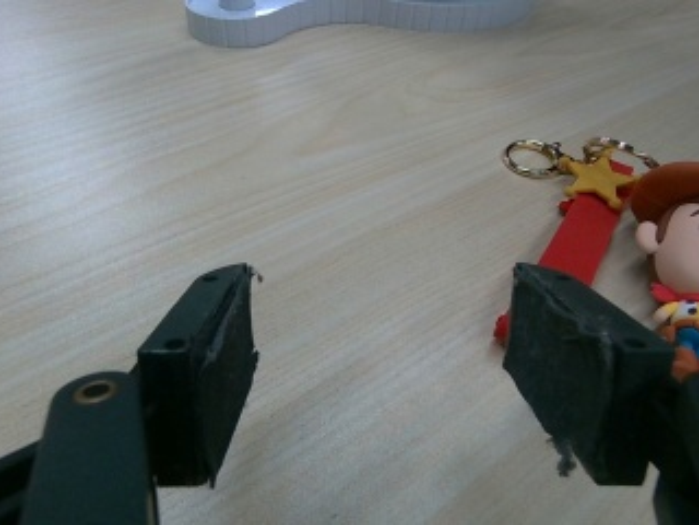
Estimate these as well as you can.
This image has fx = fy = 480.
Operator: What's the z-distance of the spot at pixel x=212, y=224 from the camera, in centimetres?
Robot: 16.4 centimetres or so.
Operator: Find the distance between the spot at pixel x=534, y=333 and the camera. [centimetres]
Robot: Its depth is about 8.8 centimetres.
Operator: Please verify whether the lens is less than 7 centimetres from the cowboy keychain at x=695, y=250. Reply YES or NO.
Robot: NO
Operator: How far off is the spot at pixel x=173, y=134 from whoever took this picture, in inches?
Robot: Approximately 7.9 inches.
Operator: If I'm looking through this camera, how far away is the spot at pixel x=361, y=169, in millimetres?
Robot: Maybe 190 millimetres.
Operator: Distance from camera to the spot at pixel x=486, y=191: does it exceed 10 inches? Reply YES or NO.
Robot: NO
